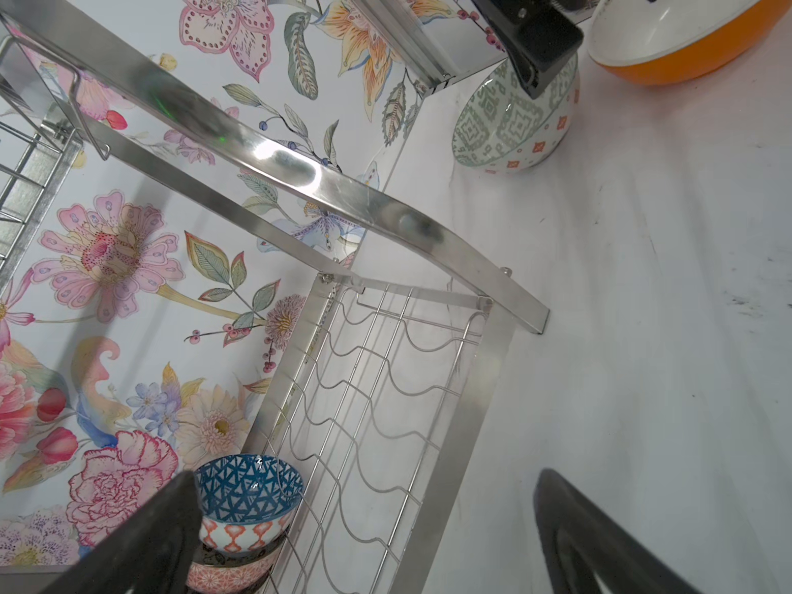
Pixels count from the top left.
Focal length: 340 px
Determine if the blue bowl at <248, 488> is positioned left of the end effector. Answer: yep
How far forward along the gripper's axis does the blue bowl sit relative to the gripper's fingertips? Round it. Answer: 0.18 m
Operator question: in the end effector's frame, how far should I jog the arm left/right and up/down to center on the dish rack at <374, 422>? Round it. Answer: right 0.01 m / down 0.18 m
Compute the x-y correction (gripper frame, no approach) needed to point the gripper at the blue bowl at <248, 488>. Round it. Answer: left 0.13 m / down 0.25 m
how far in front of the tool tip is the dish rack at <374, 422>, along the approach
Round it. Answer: 0.20 m
